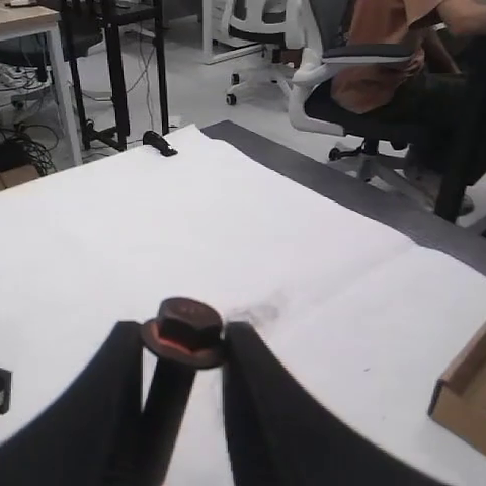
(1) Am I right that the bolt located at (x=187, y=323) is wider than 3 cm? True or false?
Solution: false
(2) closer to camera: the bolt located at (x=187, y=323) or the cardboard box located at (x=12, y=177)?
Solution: It's the bolt.
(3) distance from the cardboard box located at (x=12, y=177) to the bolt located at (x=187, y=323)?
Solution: Estimated: 1.91 m.
